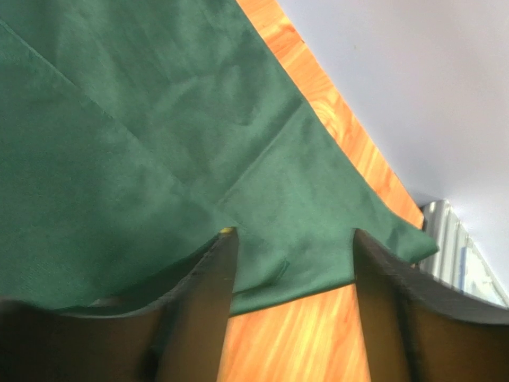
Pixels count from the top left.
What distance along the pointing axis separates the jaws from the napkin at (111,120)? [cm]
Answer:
Around 5.6 cm forward.
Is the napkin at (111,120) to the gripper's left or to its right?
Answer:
The napkin at (111,120)? left.
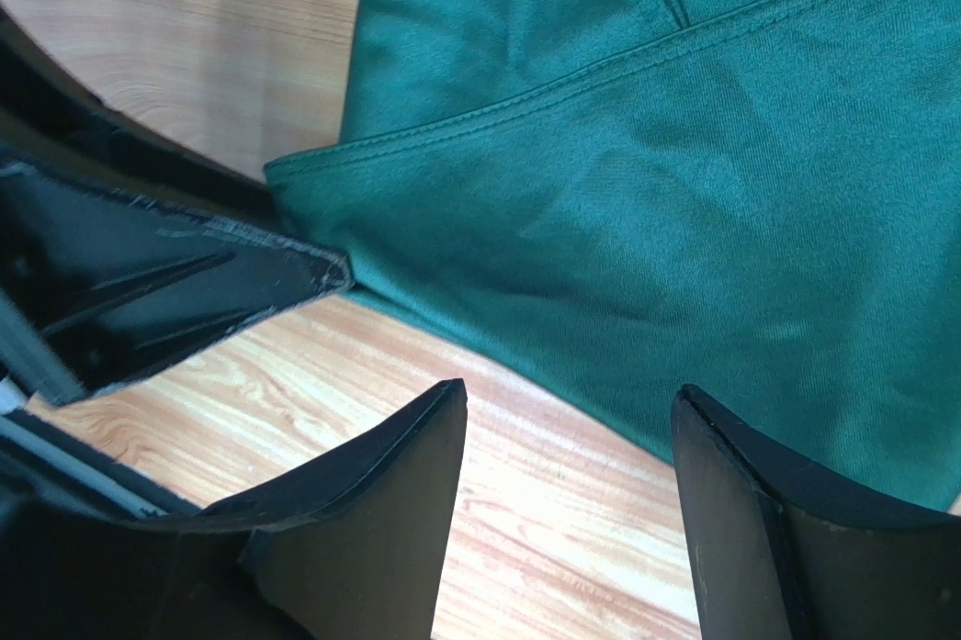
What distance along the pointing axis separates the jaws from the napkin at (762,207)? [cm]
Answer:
Around 5.2 cm forward.
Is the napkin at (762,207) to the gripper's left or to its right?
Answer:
The napkin at (762,207)? right.
